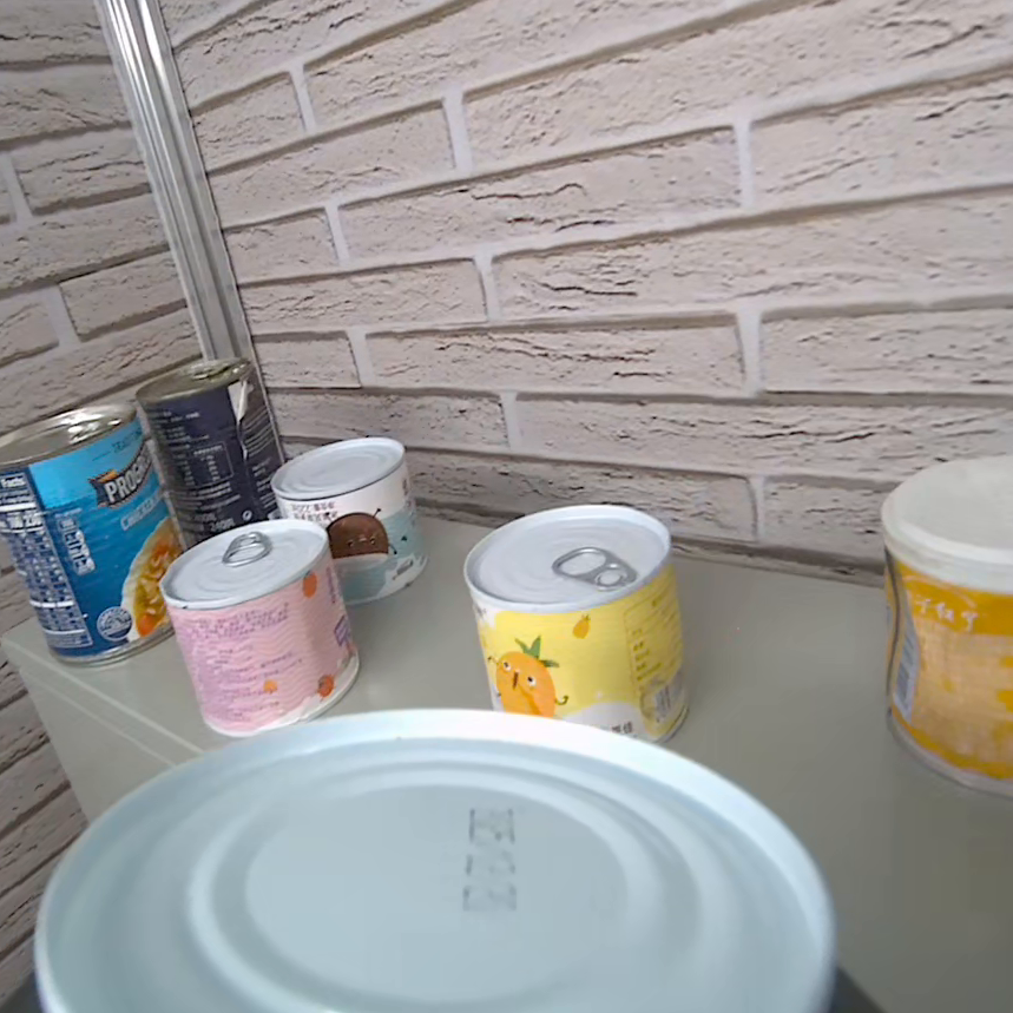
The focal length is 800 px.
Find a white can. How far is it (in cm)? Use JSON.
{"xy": [434, 960], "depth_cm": 7.2}
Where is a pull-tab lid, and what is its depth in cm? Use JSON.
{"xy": [254, 558], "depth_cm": 35.6}
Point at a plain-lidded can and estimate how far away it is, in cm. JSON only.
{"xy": [72, 488], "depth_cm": 39.6}
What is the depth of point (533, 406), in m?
0.57
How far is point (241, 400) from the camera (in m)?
0.48
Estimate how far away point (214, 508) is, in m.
0.50
